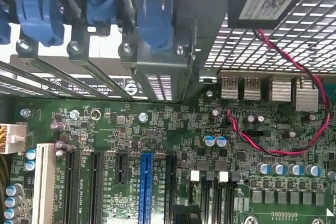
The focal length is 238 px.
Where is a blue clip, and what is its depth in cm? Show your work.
Position in the image: (37, 7)
Edge pixels: (18, 19), (60, 11)
Apparent size = sqrt((60 - 18)^2 + (19 - 11)^2) = 43 px
True size: about 1.4 cm
Distance = focal length * true size / apparent size = 238 * 1.4 / 43 = 7.7 cm
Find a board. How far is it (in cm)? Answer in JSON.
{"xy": [163, 152], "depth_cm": 19.9}
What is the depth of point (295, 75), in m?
0.170
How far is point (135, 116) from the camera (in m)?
0.200
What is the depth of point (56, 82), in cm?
14.2
